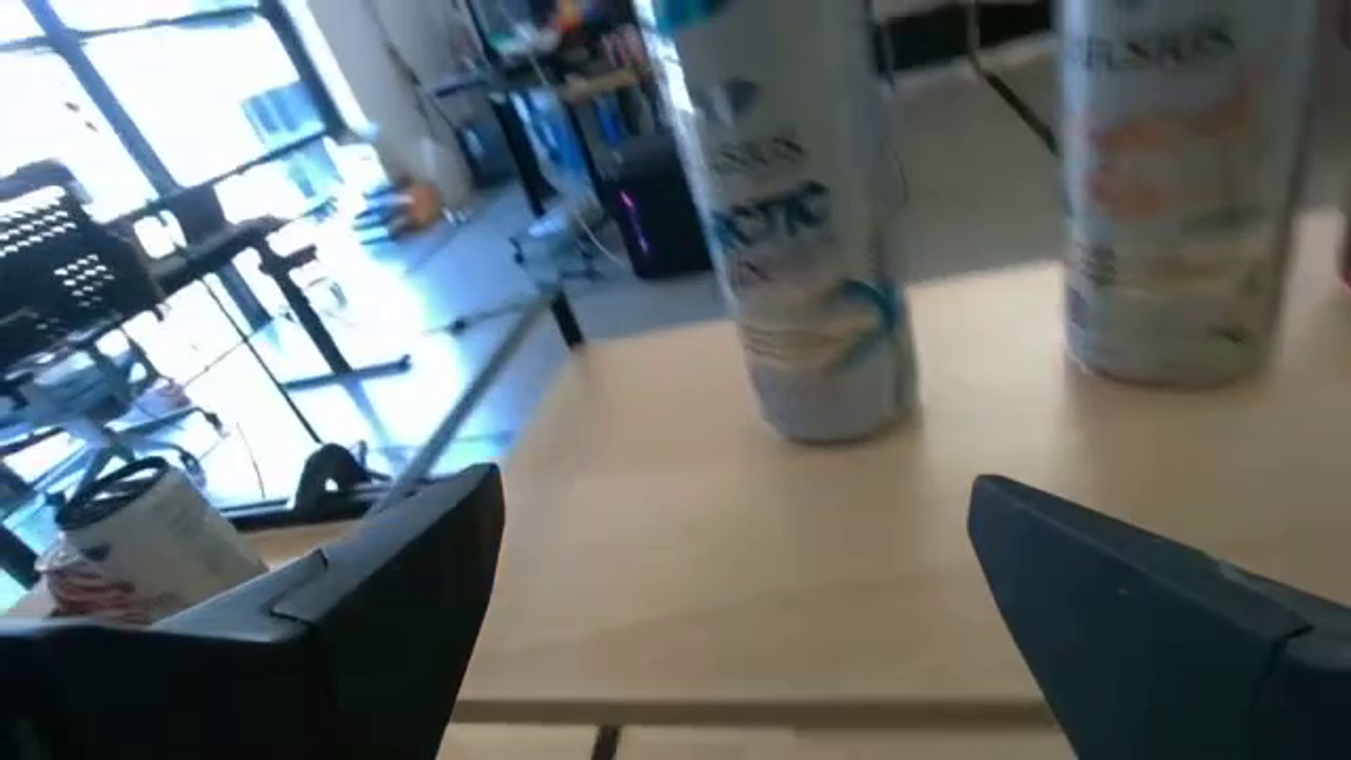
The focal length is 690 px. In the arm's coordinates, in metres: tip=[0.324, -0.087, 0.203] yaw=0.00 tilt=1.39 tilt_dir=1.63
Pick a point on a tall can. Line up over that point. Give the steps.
Tall can: pixel (1185, 70)
Spot straight below the gripper: (847, 742)
Error right in the image ≈ 0.116 m
Error up in the image ≈ 0.089 m
Image right, in the arm's axes = (cos(yaw), sin(yaw)) = (cos(0.00), sin(0.00)) = (1.000, 0.000)
Image up, in the arm's axes = (-sin(yaw), cos(yaw)) = (0.000, 1.000)
Move = error right × image right + error up × image up = 0.116 × (1.000, 0.000) + 0.089 × (0.000, 1.000) = (0.116, 0.089) m
New position = tip + move = (0.324, -0.087) + (0.116, 0.089) = (0.440, 0.002) m
Length of the move = √(0.116² + 0.089²) = 0.146 m
Lined up before moving (within 0.02 m)? 0.146 ≥ 0.02, so no
